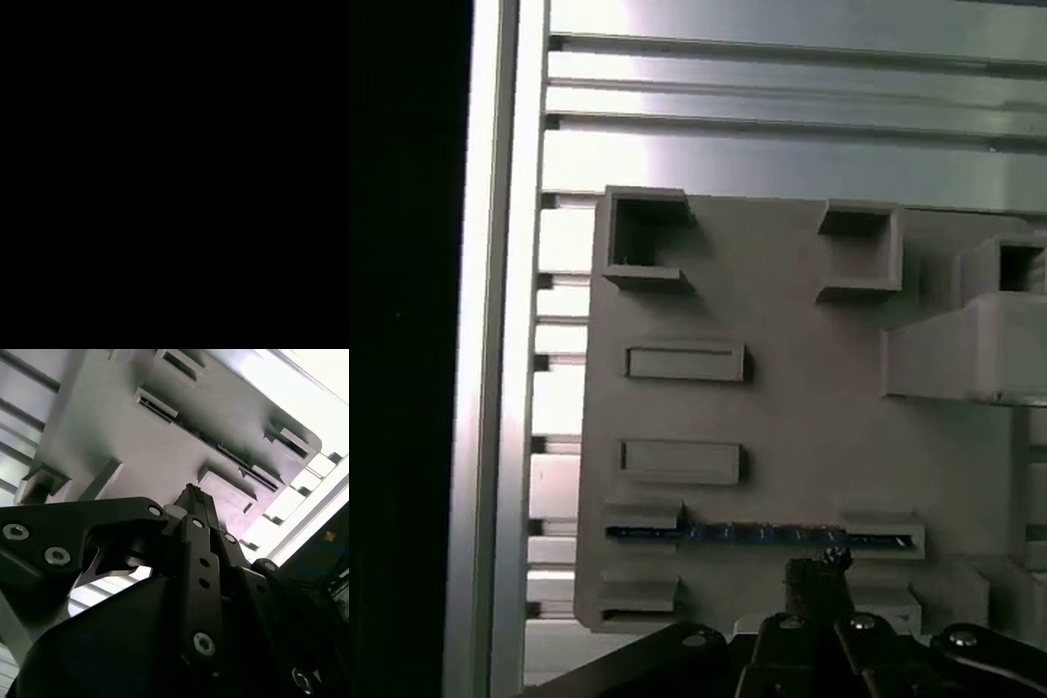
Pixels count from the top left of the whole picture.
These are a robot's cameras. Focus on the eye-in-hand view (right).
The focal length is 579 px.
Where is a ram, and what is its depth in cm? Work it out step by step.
Location: (752, 534)
Edges: (605, 529), (912, 541)
Size in pixels = √((912 − 605)² + (541 − 529)²) = 307 px
True size ≈ 13.6 cm
Depth = focal length × true size / size in pixels = 579 × 13.6 / 307 = 25.6 cm
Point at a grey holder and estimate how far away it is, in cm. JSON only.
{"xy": [812, 406], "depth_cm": 27.8}
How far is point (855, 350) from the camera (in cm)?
28.0
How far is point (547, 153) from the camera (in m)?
0.283
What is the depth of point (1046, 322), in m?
0.144
